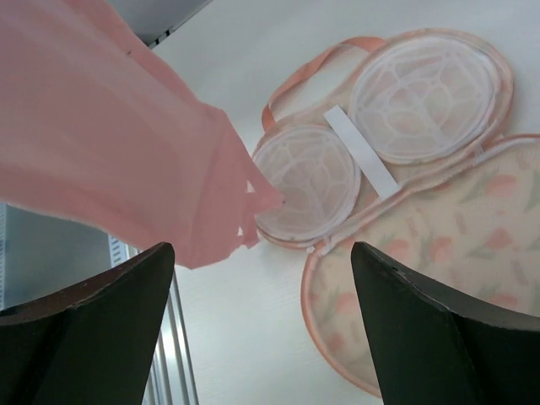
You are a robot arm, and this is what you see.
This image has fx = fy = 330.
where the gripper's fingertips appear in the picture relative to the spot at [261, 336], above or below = above
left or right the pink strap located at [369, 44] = right
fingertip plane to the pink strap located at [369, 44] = 35 cm
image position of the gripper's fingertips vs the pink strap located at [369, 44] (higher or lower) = lower
